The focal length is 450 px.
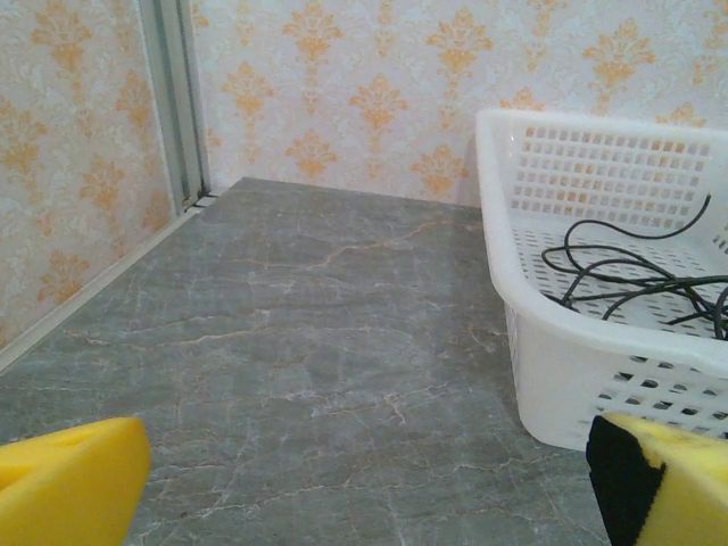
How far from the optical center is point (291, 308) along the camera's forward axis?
319 millimetres

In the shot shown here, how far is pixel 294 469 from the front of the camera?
214 mm

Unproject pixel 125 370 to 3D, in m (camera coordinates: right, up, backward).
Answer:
(-0.137, -0.057, -0.262)

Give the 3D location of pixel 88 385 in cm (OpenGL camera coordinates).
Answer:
(-15.3, -6.3, -25.1)

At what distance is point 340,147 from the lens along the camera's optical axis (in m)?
0.49

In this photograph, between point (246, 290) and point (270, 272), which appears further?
point (270, 272)

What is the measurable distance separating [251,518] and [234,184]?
1.277ft

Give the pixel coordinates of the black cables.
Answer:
(636, 280)

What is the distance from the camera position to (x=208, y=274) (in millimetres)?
351

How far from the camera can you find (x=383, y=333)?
303mm

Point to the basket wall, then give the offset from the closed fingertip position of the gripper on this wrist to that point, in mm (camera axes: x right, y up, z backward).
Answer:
(593, 374), offset (91, -5, -82)

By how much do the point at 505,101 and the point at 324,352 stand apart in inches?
12.28

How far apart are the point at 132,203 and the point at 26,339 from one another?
0.701 feet

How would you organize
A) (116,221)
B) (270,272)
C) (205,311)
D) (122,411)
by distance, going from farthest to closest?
1. (116,221)
2. (270,272)
3. (205,311)
4. (122,411)

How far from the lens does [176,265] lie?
0.36 m

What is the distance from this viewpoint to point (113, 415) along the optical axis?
0.770 feet

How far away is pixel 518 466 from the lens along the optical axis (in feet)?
0.73

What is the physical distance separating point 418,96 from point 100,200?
0.32m

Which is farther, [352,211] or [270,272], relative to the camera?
[352,211]
